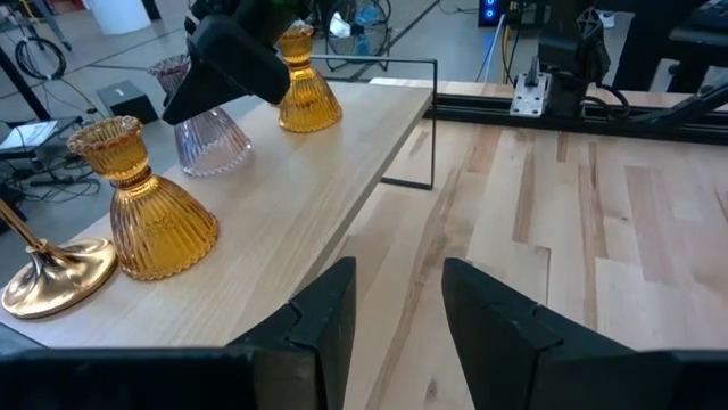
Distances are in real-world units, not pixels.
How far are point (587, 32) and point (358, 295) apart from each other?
48.9cm

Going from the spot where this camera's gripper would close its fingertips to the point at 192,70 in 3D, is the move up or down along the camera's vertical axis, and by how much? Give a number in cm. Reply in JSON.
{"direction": "up", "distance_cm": 12.5}

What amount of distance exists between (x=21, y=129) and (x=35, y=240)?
332.5cm

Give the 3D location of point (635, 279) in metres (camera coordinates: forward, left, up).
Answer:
(0.372, -0.274, -0.073)

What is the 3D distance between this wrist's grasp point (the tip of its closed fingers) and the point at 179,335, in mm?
161

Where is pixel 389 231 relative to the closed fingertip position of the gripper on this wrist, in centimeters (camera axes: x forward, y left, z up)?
(35.8, -1.8, -1.0)

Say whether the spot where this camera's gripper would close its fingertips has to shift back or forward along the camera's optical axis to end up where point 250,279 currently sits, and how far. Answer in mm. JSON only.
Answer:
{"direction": "forward", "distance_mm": 125}

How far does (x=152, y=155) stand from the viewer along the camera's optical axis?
245.1 centimetres

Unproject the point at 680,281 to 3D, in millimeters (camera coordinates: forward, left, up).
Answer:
(364, -314, -73)

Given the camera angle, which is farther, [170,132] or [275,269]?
[170,132]

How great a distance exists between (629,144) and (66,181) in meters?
2.852

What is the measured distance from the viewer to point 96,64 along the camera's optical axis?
3980mm

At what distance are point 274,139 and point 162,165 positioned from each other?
7.567 ft

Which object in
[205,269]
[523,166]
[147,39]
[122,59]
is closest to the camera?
[205,269]

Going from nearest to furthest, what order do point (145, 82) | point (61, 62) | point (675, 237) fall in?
point (675, 237) < point (61, 62) < point (145, 82)

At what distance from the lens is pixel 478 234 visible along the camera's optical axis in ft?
1.467

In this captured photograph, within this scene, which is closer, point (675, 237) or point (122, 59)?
point (675, 237)

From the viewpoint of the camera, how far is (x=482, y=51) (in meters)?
3.305

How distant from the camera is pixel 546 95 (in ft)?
1.984

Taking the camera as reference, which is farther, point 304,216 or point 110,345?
point 304,216

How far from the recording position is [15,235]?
1916mm

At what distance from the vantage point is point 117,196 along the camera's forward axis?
229 mm

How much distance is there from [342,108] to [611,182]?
37.2cm

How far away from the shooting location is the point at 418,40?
373.0 cm

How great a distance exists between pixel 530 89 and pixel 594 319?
0.472 meters

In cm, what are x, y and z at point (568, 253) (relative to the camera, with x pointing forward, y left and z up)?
(40.8, -22.4, -5.0)

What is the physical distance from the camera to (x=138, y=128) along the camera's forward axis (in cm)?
21.5
